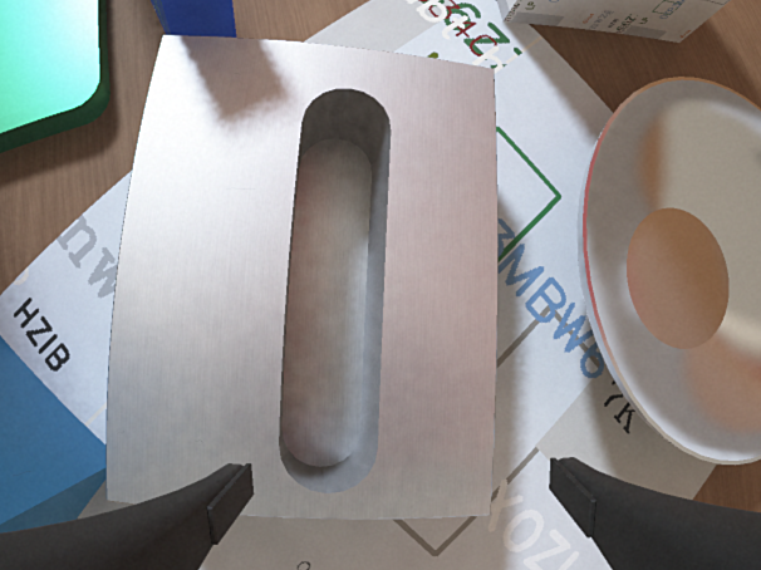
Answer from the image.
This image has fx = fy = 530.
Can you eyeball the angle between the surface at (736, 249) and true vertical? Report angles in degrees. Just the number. 62
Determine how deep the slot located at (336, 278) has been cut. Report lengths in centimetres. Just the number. 4
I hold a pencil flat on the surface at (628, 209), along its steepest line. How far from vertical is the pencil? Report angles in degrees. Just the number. 61
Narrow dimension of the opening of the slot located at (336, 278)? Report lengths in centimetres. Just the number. 3
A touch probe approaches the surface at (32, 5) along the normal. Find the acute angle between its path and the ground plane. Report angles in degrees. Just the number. 90
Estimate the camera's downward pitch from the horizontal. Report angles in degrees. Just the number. 77
